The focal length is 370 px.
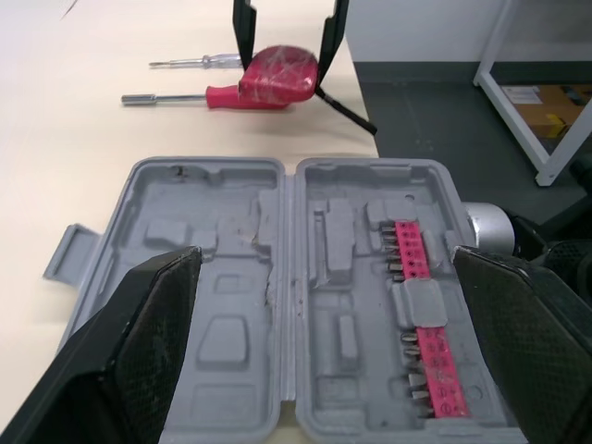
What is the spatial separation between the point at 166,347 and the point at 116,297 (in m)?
0.015

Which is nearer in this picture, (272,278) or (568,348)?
(568,348)

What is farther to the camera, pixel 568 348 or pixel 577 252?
pixel 577 252

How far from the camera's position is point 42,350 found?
21.5 cm

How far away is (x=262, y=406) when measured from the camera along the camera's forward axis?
188mm

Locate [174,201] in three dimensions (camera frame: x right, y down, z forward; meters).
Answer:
(-0.094, -0.017, 0.278)

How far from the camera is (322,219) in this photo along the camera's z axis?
26.2 centimetres

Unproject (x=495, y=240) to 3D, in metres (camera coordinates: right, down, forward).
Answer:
(0.179, 0.015, 0.330)

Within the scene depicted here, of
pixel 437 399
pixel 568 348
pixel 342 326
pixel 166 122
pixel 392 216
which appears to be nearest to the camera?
pixel 568 348

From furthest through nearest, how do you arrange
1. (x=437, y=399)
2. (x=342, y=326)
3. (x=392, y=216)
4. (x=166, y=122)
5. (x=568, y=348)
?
(x=166, y=122)
(x=392, y=216)
(x=342, y=326)
(x=437, y=399)
(x=568, y=348)

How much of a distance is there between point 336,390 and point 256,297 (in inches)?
2.83

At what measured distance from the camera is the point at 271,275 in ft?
0.736

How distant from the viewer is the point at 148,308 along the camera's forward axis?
6.5 centimetres

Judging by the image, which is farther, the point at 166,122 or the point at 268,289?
the point at 166,122

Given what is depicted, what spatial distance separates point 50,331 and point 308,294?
160 millimetres

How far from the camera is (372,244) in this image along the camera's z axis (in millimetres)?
248

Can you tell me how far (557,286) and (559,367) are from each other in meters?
0.015

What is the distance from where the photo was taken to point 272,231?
245 millimetres

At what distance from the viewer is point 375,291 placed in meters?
0.233

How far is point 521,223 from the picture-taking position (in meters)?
0.326

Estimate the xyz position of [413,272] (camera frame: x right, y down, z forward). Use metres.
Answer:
(0.073, 0.030, 0.228)

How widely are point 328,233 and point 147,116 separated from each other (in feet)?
0.792

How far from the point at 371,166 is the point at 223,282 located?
14.2 centimetres
